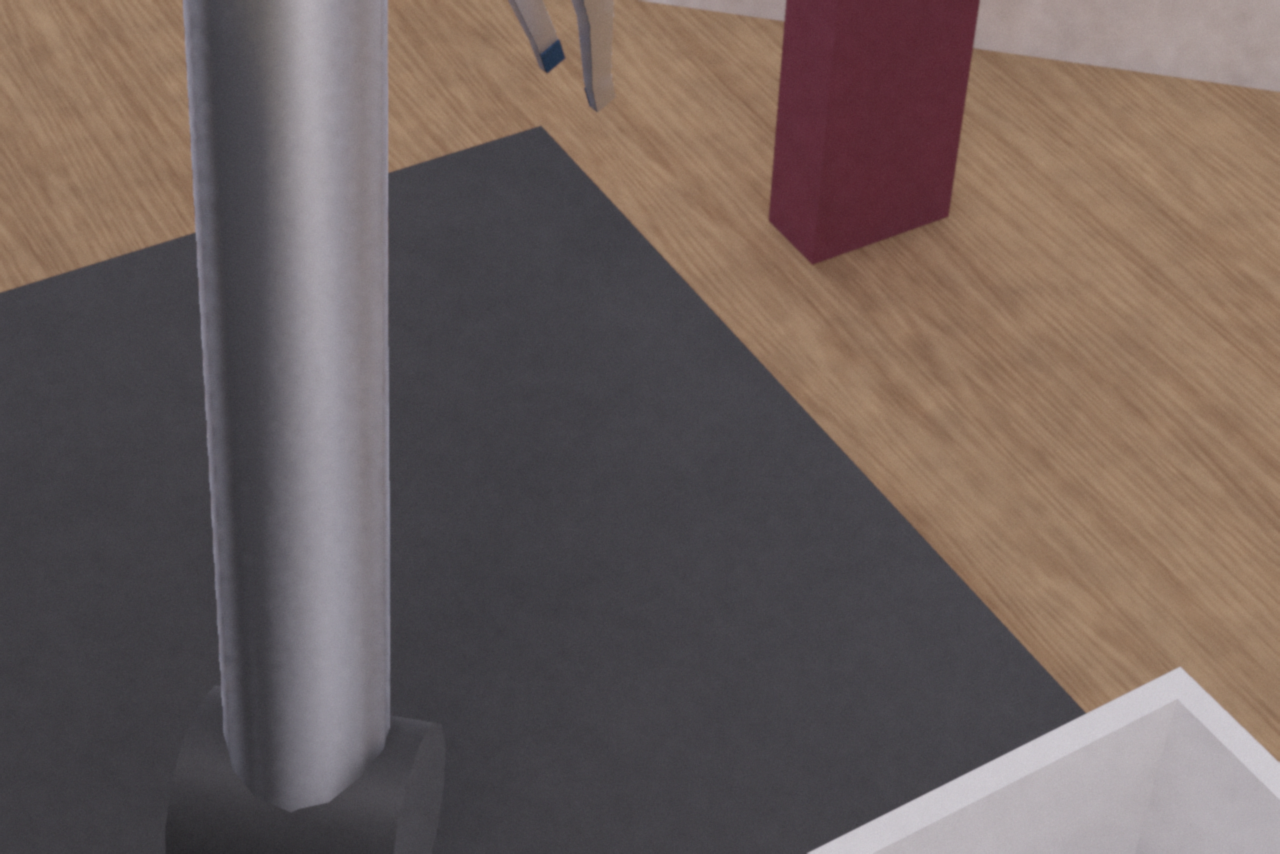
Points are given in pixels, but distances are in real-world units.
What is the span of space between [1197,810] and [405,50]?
2356 millimetres

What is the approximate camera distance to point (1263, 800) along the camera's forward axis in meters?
0.848

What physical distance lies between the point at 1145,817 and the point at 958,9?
1.831 meters

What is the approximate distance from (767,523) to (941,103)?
5.101ft

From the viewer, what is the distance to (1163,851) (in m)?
0.918

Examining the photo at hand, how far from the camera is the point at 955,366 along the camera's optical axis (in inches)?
104.36

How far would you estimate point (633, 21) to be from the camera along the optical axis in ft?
10.366

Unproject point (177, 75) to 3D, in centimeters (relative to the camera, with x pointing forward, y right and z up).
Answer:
(303.6, -60.0, 45.6)

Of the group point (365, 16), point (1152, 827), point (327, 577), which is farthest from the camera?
point (1152, 827)

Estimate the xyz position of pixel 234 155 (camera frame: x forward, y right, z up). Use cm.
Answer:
(70.4, -12.2, 8.2)

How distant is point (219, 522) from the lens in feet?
2.599

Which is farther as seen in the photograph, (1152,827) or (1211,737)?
(1152,827)

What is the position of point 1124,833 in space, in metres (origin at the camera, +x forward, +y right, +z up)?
(0.920, 0.191, -0.160)

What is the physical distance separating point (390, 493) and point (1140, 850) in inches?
19.08

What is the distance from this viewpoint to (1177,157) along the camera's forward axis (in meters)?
2.962

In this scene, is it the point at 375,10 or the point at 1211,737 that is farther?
the point at 1211,737

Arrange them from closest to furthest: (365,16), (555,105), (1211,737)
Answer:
(365,16) < (1211,737) < (555,105)

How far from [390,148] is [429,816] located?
210.3cm

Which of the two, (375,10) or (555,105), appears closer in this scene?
(375,10)

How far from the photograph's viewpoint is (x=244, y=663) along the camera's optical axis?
2.682 ft

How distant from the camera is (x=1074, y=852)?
2.970 ft

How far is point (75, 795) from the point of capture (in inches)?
43.37

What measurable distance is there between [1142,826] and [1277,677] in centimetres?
146.0
